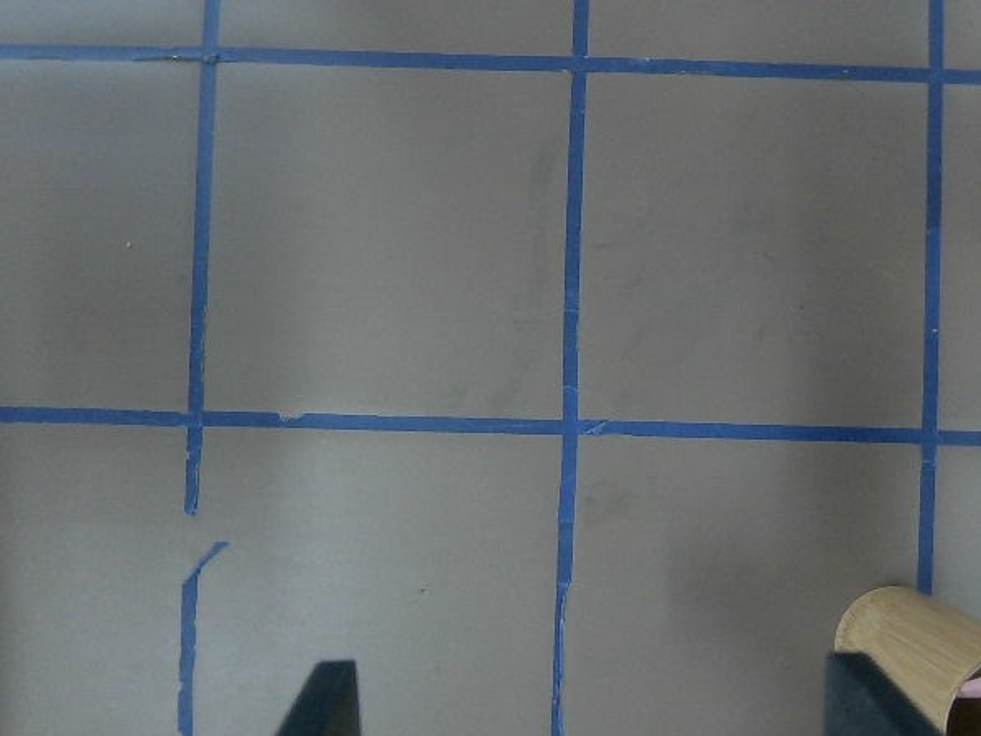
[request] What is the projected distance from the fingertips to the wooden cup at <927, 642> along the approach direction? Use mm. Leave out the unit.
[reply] 247
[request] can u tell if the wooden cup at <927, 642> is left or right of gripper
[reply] right
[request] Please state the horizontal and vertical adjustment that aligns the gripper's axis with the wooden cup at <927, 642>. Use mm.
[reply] right: 205, then down: 101
